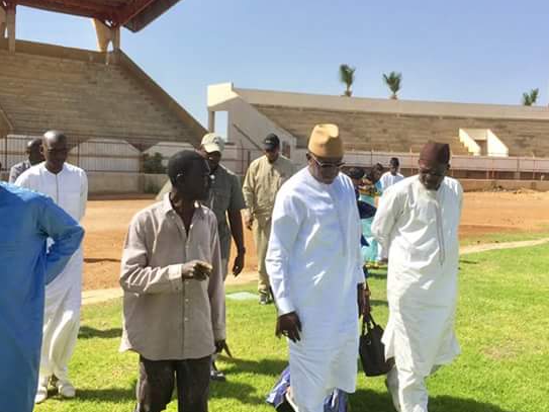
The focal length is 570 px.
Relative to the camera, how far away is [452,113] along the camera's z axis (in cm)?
4358

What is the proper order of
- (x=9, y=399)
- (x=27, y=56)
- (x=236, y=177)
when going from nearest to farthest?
(x=9, y=399), (x=236, y=177), (x=27, y=56)

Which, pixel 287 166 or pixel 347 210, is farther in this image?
pixel 287 166

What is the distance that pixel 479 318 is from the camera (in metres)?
6.80

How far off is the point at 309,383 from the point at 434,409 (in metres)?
1.56

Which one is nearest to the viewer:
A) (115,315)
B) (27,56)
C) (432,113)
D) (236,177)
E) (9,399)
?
(9,399)

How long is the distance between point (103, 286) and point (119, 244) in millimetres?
4074

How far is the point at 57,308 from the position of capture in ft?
14.2

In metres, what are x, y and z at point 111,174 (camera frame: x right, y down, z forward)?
(-7.46, -1.44, 26.29)

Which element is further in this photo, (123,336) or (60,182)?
(60,182)

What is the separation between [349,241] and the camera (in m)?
3.26

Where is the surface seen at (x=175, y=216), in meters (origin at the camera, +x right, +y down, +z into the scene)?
(-0.51, 0.05, 2.97)

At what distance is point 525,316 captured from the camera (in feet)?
22.7

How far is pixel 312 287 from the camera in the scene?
3.15m

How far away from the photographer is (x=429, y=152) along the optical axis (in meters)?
3.65

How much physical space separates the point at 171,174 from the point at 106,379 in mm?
2611

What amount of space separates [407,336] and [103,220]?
1432 centimetres

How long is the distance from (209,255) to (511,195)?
31217mm

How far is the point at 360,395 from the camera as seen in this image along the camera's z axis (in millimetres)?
4455

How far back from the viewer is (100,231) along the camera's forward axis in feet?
47.6

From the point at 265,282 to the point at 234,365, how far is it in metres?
2.35

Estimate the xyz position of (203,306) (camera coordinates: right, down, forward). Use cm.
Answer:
(-37, 53, 305)

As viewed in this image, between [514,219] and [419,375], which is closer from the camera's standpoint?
[419,375]
